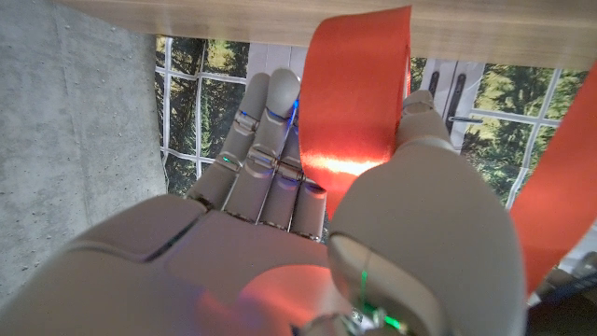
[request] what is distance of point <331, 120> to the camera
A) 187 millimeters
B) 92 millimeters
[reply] B)
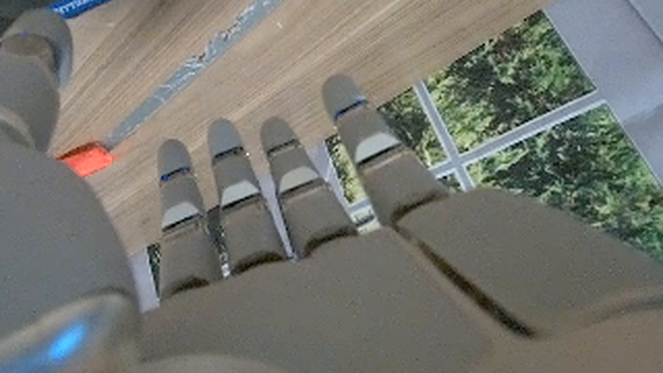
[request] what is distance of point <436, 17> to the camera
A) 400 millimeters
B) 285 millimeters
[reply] A)
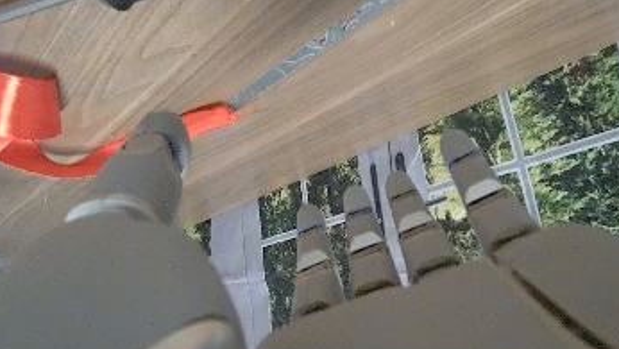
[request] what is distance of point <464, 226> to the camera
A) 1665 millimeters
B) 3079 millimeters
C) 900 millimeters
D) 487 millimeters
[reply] D)
